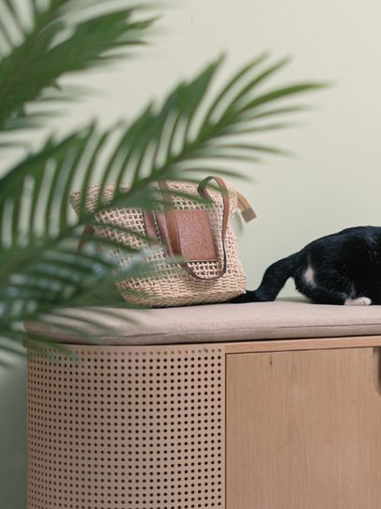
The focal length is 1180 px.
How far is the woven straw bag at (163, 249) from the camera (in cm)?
235.7
